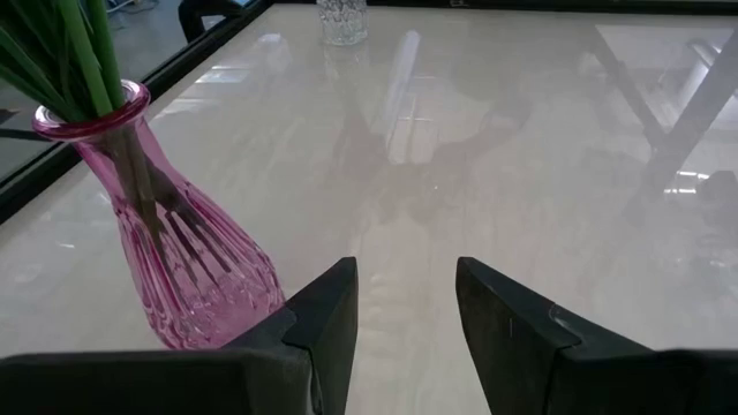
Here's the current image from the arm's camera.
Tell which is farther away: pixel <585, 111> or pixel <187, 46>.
Probably pixel <187, 46>.
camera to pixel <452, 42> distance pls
49.1 centimetres, roughly.
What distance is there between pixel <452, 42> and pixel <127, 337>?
The distance is about 47.5 centimetres.
